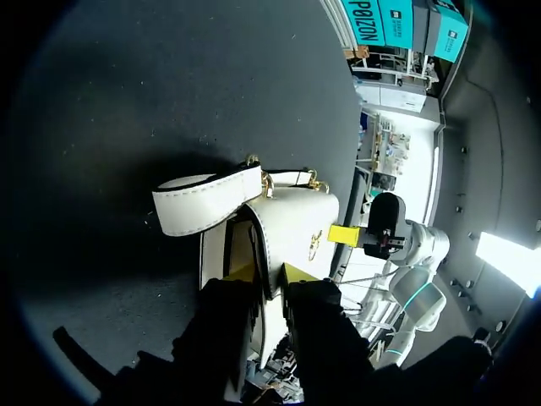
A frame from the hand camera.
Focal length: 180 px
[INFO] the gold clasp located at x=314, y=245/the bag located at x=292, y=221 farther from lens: the gold clasp
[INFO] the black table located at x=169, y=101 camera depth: 74 millimetres
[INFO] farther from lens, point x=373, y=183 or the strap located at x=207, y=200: point x=373, y=183
